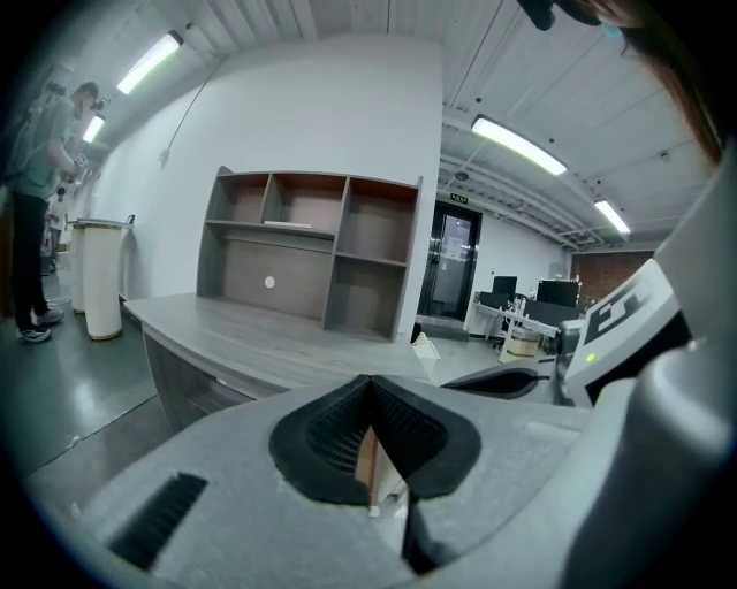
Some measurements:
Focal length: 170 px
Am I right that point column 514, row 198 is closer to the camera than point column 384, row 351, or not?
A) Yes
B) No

B)

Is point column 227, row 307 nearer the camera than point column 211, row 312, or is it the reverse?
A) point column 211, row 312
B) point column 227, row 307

A)

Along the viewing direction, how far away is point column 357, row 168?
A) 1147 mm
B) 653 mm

B)

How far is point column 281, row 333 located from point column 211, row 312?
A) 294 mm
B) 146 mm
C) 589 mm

A)

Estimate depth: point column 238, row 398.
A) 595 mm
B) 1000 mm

A)

